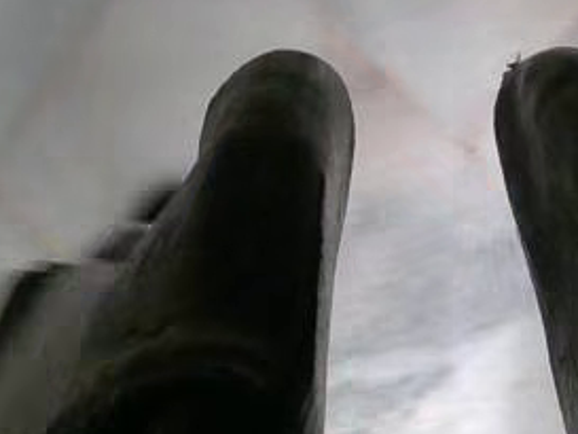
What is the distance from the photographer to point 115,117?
63.1 centimetres

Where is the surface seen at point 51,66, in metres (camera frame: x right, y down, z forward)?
(-0.168, -0.108, 0.624)

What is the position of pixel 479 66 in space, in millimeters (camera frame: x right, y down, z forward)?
(144, -114, 634)

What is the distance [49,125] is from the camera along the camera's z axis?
0.63m

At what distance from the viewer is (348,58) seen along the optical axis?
630mm

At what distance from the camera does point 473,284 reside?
2.153ft

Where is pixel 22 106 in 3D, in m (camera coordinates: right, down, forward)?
(-0.189, -0.079, 0.627)

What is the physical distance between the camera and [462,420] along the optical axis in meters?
0.67

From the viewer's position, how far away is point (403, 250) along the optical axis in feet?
2.13

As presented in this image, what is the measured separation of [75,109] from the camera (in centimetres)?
62.9

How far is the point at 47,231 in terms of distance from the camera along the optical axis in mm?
638

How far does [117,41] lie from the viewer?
2.044 feet
